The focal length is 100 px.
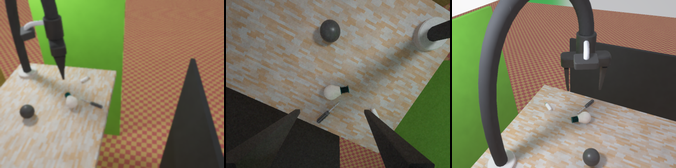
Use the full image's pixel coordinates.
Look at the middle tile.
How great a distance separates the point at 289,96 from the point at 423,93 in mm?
733

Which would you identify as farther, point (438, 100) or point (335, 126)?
point (438, 100)

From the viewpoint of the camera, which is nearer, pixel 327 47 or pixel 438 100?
pixel 327 47

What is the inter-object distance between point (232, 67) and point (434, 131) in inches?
33.66

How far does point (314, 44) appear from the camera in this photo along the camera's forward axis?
1.017 ft

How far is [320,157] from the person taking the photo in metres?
0.65

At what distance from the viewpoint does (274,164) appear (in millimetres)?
504

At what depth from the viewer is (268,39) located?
30.8 centimetres

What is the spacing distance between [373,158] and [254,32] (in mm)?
1901

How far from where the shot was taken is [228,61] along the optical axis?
321 millimetres

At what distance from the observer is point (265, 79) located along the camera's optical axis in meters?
0.33

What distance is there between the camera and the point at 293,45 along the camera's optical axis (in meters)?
0.31

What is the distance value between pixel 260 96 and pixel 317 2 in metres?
0.35

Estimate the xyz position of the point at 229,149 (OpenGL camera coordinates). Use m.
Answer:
(-0.514, -0.313, -0.474)

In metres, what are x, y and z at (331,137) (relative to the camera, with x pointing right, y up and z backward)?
(-0.058, -0.464, -0.857)

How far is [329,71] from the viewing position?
0.33 meters

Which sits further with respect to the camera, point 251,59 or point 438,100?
point 438,100
